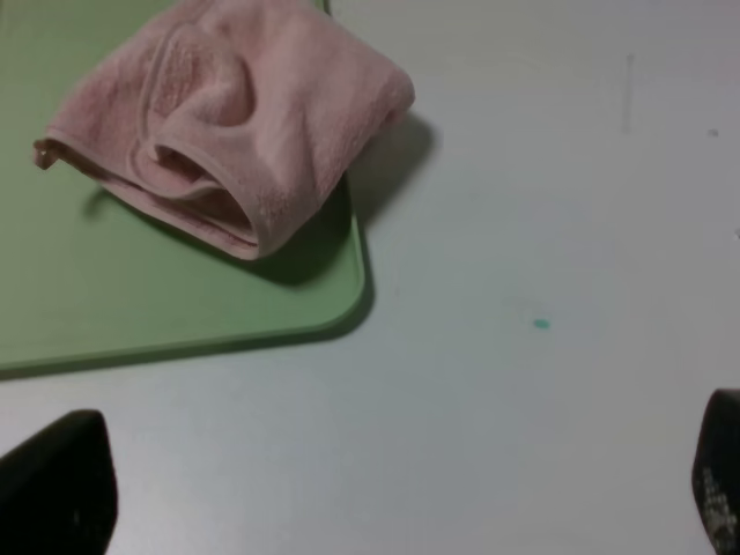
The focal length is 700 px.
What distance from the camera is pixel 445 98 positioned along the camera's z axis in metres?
0.506

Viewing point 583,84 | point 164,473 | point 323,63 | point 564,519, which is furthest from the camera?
point 583,84

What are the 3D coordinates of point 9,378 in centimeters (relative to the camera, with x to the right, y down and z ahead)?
(-20.2, 5.3, 39.0)

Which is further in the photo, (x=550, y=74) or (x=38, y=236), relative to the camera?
(x=550, y=74)

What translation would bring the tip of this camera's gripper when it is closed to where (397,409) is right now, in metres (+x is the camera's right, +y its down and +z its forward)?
(0.008, 0.039, 0.256)

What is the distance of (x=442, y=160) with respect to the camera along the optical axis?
0.475 m

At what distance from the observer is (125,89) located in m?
0.420

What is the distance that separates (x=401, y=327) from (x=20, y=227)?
0.248 metres

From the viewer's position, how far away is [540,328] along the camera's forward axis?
40.6 cm

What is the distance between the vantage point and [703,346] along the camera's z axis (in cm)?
39.9

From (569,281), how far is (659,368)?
7.0cm

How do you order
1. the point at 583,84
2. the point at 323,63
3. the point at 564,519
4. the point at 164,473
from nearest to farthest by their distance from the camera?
the point at 164,473, the point at 564,519, the point at 323,63, the point at 583,84

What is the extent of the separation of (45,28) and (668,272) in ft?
1.585

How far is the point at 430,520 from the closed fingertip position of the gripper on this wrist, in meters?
0.243

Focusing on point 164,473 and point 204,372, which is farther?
point 204,372

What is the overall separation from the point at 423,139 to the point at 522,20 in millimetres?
149

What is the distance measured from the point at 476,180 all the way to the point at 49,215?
0.275m

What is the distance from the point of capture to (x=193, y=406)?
0.380 m

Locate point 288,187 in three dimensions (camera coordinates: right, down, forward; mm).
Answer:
(-48, -51, 381)

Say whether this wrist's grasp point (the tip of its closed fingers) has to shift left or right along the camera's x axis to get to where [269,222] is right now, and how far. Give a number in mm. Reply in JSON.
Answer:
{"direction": "left", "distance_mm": 60}

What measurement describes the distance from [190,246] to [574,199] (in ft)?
0.808

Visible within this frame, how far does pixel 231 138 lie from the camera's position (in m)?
0.386

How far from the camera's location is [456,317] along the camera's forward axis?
410 millimetres

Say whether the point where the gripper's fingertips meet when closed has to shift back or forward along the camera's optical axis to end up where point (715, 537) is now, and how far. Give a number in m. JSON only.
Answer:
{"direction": "back", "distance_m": 0.034}

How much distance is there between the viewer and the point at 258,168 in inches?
14.91

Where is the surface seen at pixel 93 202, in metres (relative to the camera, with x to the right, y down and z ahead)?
(-0.181, -0.051, 0.453)
